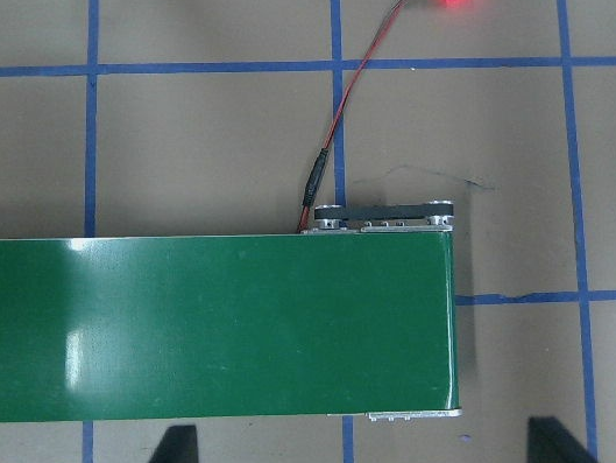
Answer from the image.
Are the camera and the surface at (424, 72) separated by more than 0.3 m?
Yep
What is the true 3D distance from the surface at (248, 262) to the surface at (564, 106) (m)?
0.356 m
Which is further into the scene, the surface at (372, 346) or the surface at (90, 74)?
The surface at (90, 74)
